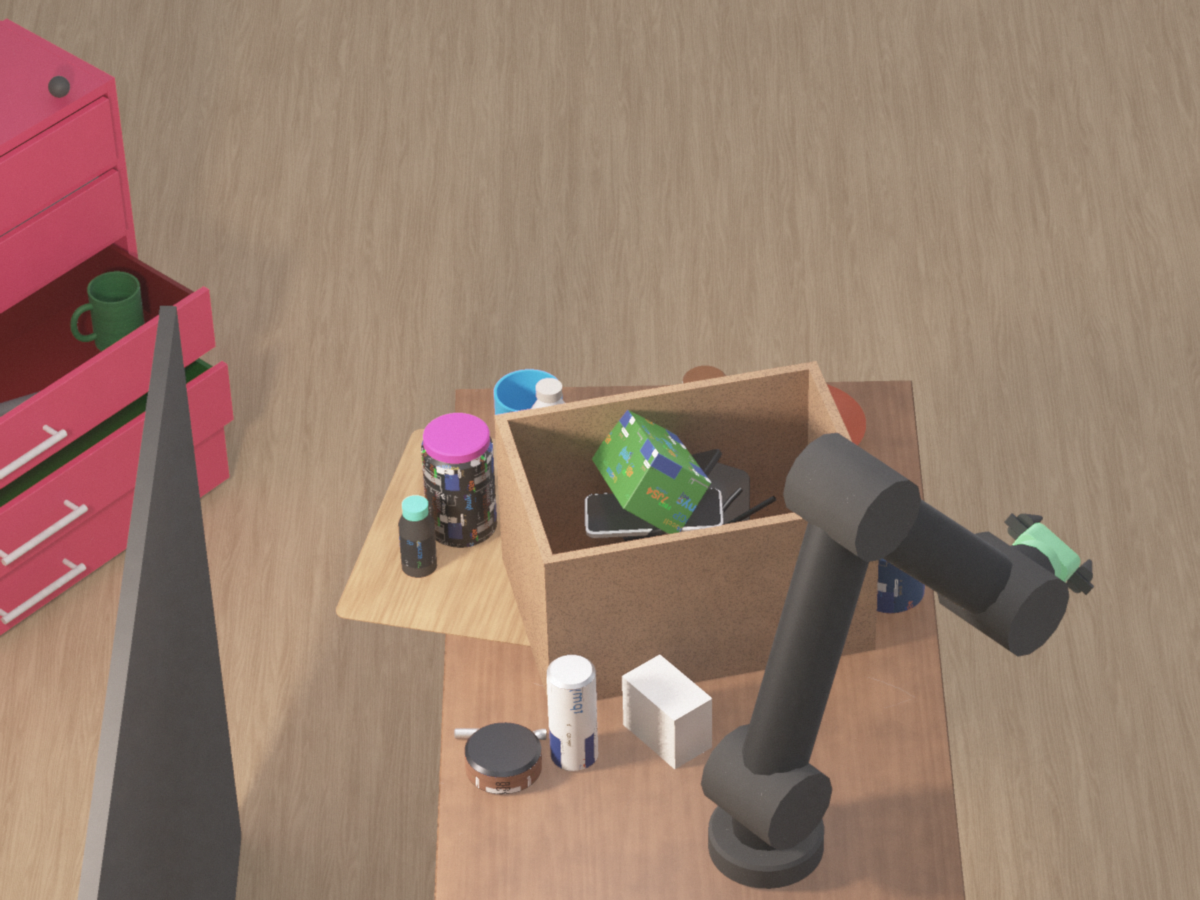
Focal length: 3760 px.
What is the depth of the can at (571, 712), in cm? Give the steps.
Physical span ≈ 5.1 cm
Edges: (549, 713), (596, 712)
Span in the image = √((596 − 549)² + (713 − 712)²) = 47 px
Distance from the camera = focal length × physical span ÷ span in the image = 3760 × 5.1 ÷ 47 = 408.0 cm
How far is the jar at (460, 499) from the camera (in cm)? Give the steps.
Physical span ≈ 16.2 cm
Edges: (454, 413), (464, 547)
Span in the image = √((464 − 454)² + (547 − 413)²) = 134 px
Distance from the camera = focal length × physical span ÷ span in the image = 3760 × 16.2 ÷ 134 = 454.6 cm
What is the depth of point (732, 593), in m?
4.181
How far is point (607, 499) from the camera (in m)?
4.275
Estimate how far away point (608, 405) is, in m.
4.295
